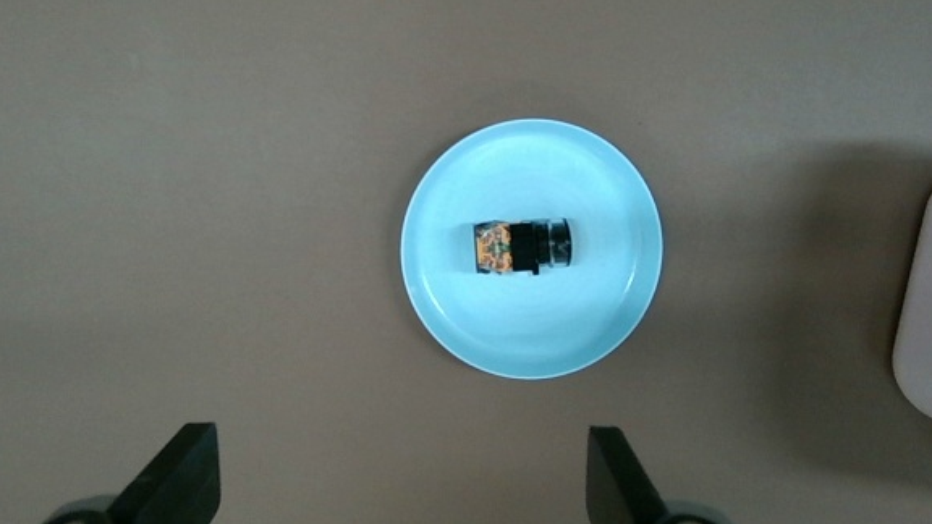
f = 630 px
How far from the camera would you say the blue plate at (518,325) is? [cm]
The depth is 46.5 centimetres.
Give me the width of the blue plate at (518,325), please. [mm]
Somewhere near 185 millimetres.
